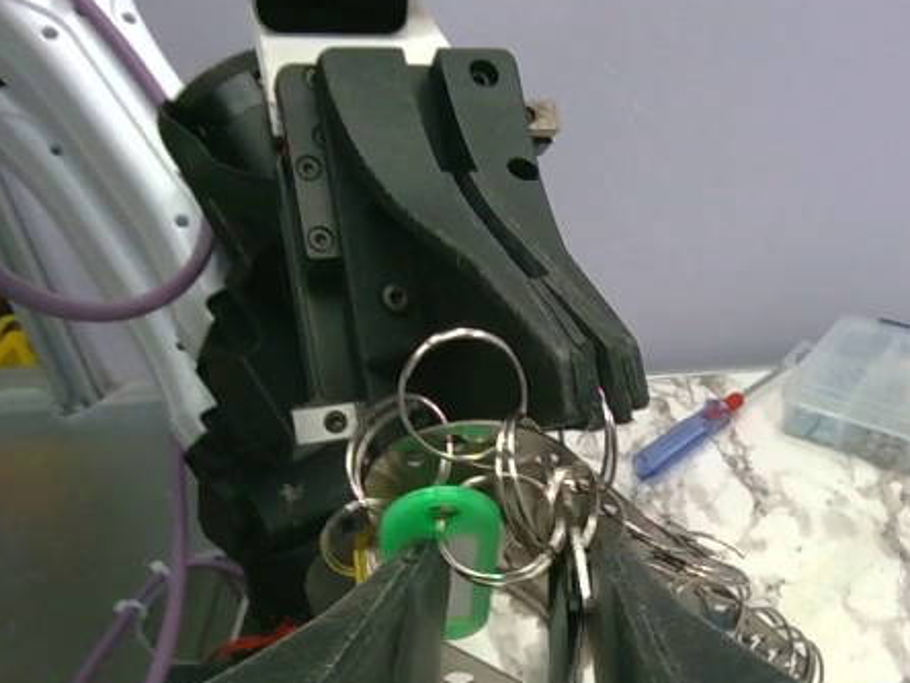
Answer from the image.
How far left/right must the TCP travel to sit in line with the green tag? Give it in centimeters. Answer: left 1.0 centimetres
